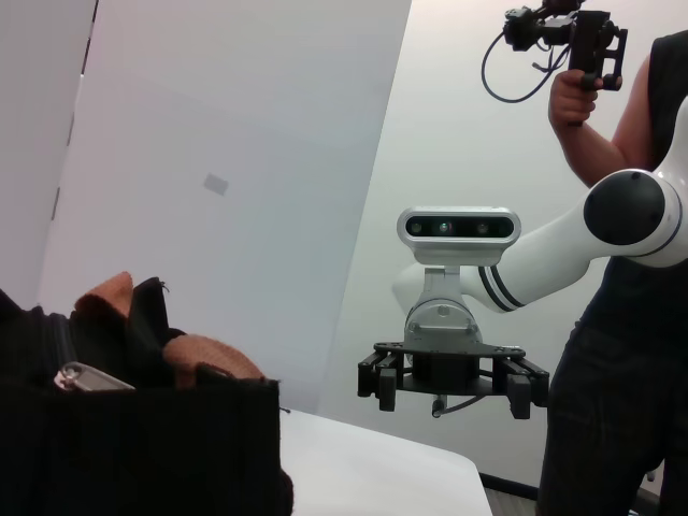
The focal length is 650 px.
<question>how much further is the surface at [536, 419] than the surface at [137, 159] from the cam
Use m. Return JSON.</question>
<answer>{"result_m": 1.78}</answer>
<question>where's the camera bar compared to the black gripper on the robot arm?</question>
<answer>the camera bar is above the black gripper.</answer>
<question>Quick one: the surface at [514, 469] nearer the lens than the person at [634, 323]? Return JSON.</question>
<answer>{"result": false}</answer>
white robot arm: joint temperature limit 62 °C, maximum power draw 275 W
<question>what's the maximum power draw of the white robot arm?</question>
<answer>the white robot arm's maximum power draw is 275 W.</answer>
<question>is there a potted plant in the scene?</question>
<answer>no, there isn't one</answer>
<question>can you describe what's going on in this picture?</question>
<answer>a white robot arm with a camera and a black gripper hangs near a white table. a person in dark clothes stands behind it on the right, holding up a black device with a cable. dark fabric-like stuff with some orange-brown parts fills the lower left, in front of pale walls.</answer>
<question>The surface at [137, 159] is how far from the person at [634, 323] in m? Return JSON.</question>
<answer>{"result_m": 0.81}</answer>
